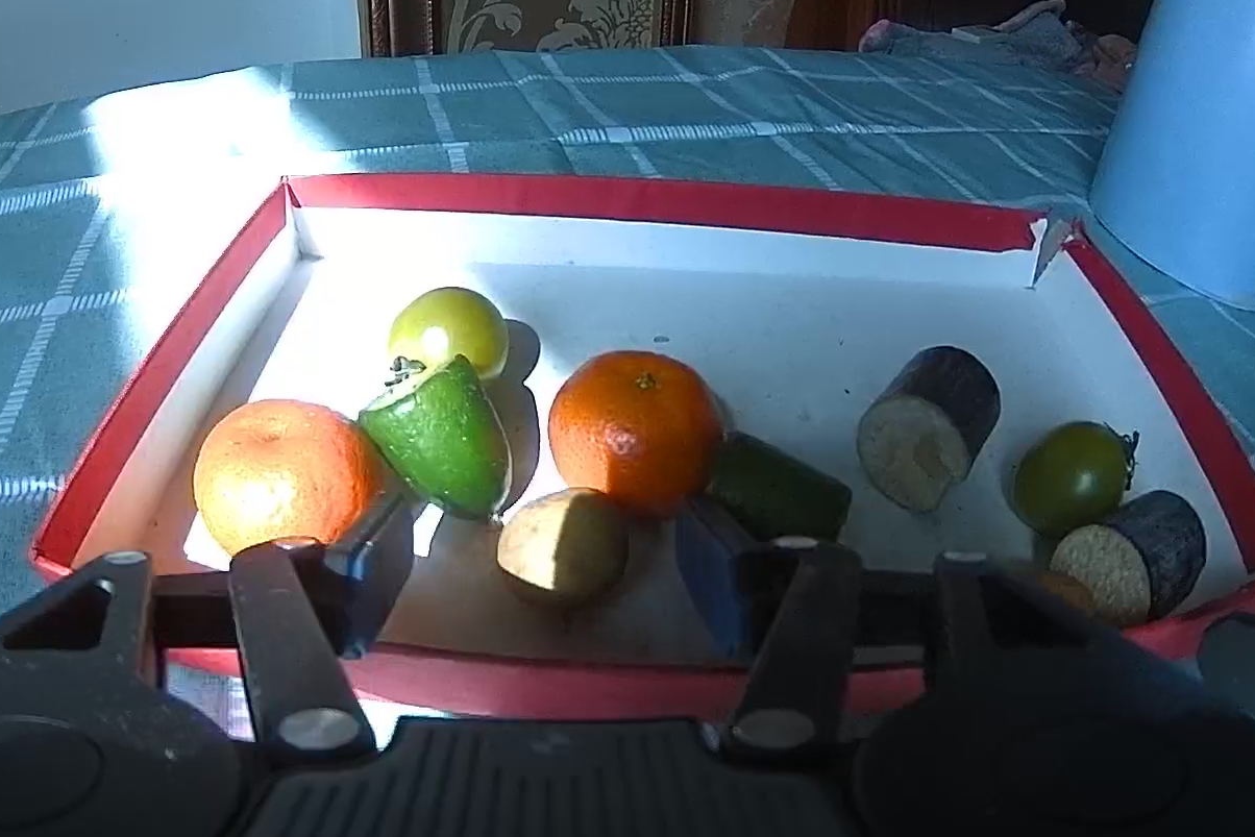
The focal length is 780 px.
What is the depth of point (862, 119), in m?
0.47
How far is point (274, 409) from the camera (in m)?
0.17
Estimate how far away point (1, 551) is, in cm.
17.0
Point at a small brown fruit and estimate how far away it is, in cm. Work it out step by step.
Location: (565, 545)
Endpoints: (522, 590), (610, 502)
Span in the image = √((610 − 522)² + (590 − 502)²) = 124 px
True span ≈ 2.8 cm
Depth = focal length × true span / span in the image = 780 × 2.8 / 124 = 17.6 cm
